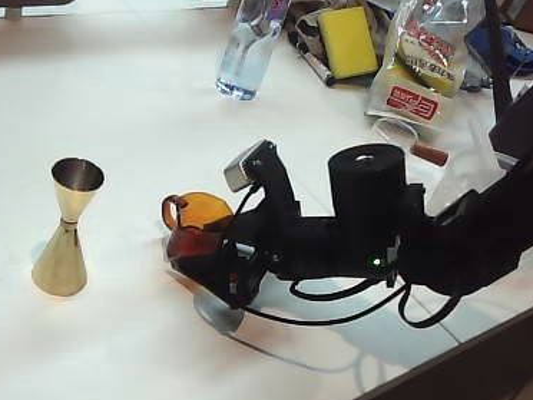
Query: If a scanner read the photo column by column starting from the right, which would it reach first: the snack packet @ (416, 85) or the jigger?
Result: The snack packet.
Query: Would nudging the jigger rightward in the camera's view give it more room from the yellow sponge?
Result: No.
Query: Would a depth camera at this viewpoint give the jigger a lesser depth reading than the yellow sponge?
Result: Yes.
